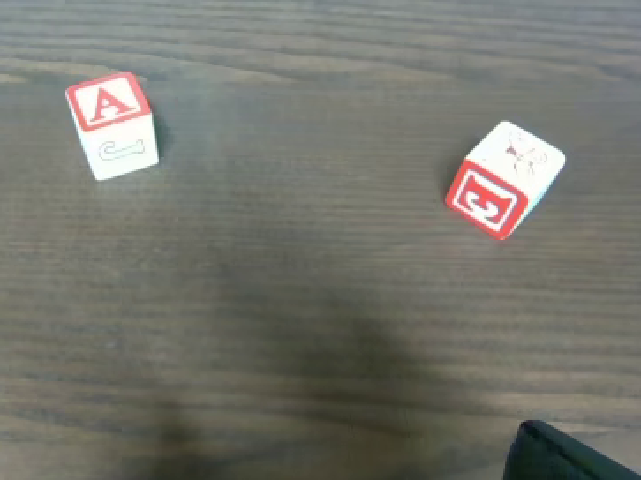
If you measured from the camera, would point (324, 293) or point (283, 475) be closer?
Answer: That's point (283, 475).
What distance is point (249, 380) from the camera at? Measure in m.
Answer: Looks like 0.202 m.
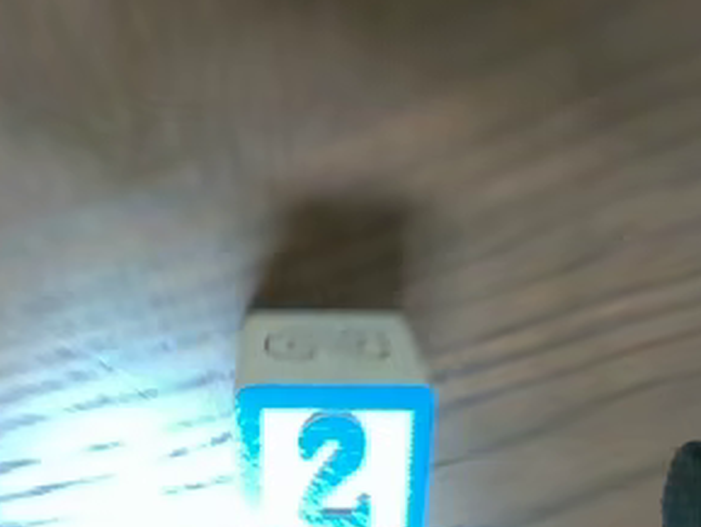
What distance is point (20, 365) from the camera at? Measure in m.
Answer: Looks like 0.138 m.
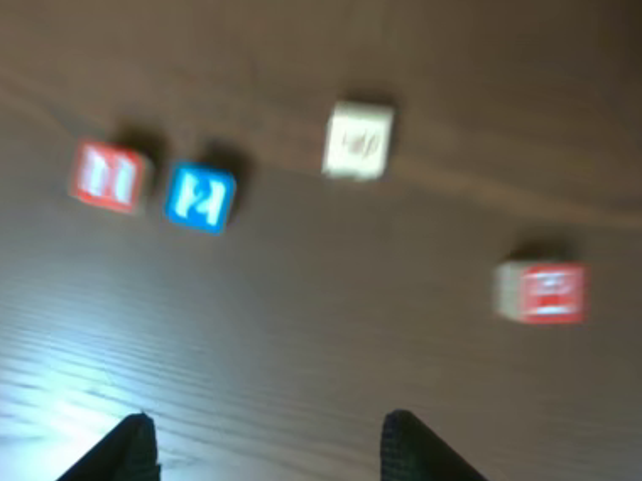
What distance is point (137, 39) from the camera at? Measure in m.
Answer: Looks like 0.300 m.
